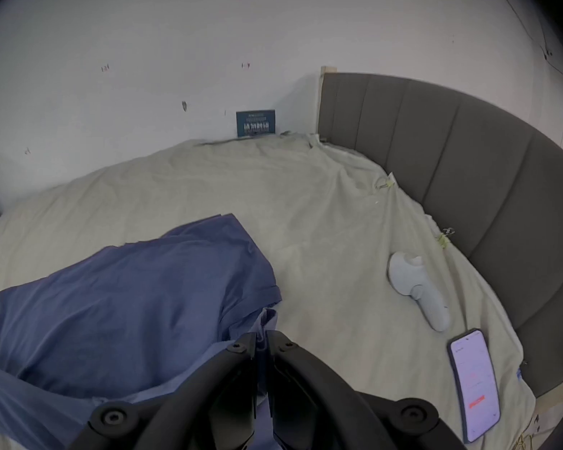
(1) Compared with the spot at pixel x=251, y=212, is the spot at pixel x=159, y=315 closer to the camera?
Solution: yes
(2) Am I right that the spot at pixel x=220, y=256 is closer to the camera than the spot at pixel x=287, y=93, or not?
Solution: yes
(3) Could you check which is nearer to the camera, the spot at pixel x=323, y=193 or the spot at pixel x=208, y=162?
Solution: Should be the spot at pixel x=323, y=193.
(4) How far does the spot at pixel x=208, y=162 sit from the spot at pixel x=287, y=93, in centimetres? Roughly is fine.
Solution: My estimate is 53 centimeters.
(5) Estimate how far from the lens the spot at pixel x=98, y=218 is. (Unit: centimetres) Roughly is fine.
Solution: I'd estimate 36 centimeters.
(6) Give the 3D distance separating the spot at pixel x=251, y=212 and the spot at pixel x=220, y=256. (Unit: centimetres) Roughly is fine.
Solution: 13 centimeters
